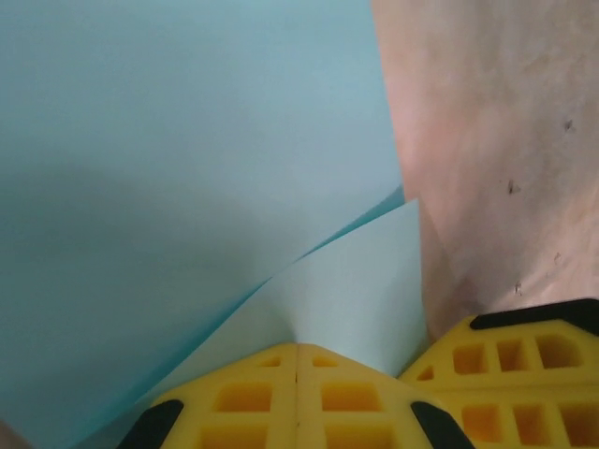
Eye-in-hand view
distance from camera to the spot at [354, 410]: 0.072 m
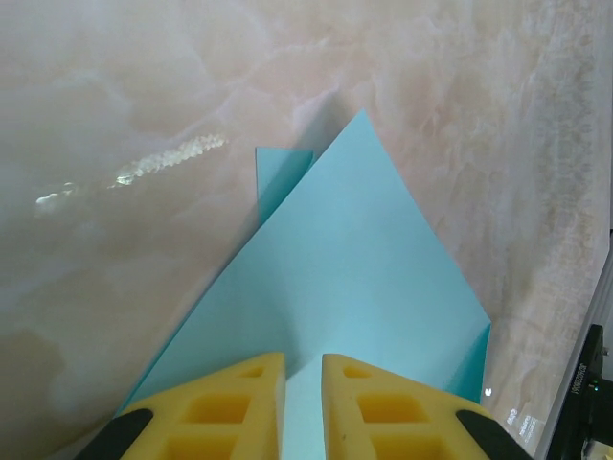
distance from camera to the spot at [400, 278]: 0.138 m
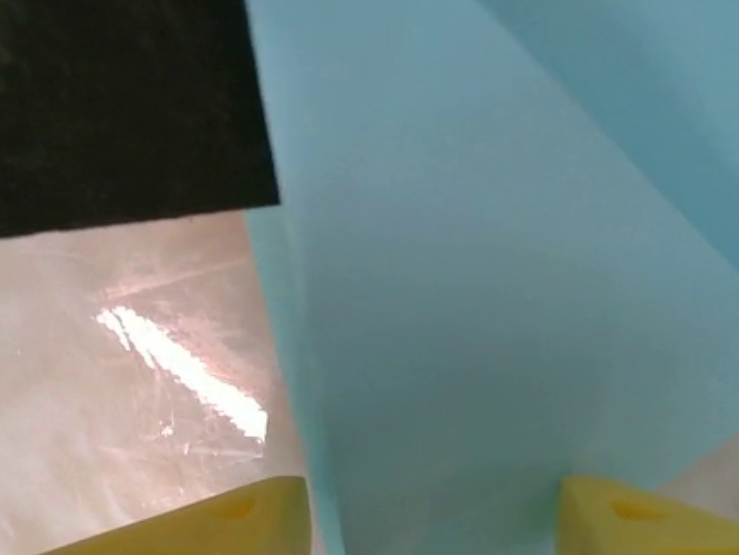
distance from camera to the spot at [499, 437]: 0.098 m
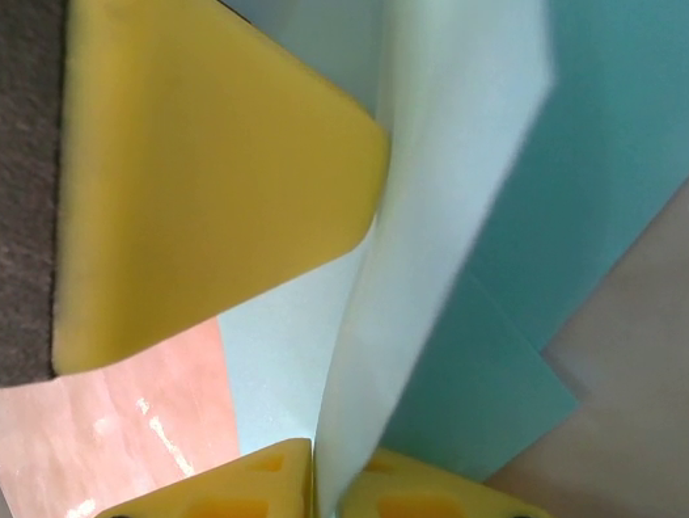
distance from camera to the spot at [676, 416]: 0.064 m
